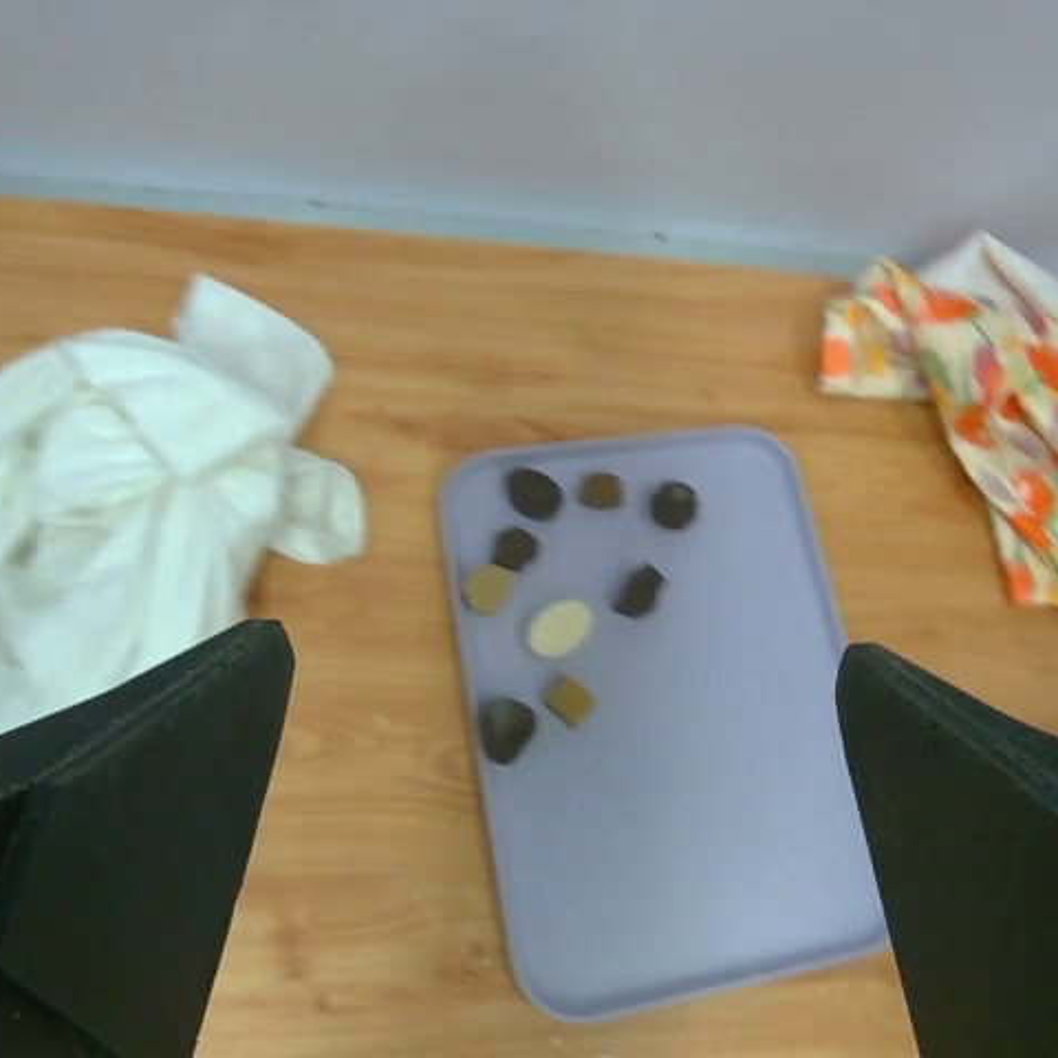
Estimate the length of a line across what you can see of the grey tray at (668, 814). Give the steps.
Actual span ≈ 31.0 cm
Edge pixels: (623, 440), (700, 992)
Span in the image = √((700 - 623)² + (992 - 440)²) = 557 px
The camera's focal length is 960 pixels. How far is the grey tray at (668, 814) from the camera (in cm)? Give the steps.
Distance from the camera = focal length × actual span / span in the image = 960 × 31.0 / 557 = 53.4 cm
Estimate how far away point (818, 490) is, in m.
0.600
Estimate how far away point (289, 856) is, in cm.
47.6
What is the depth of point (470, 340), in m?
0.590
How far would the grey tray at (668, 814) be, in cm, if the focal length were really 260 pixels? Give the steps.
Distance from the camera = focal length × actual span / span in the image = 260 × 31.0 / 557 = 14.5 cm
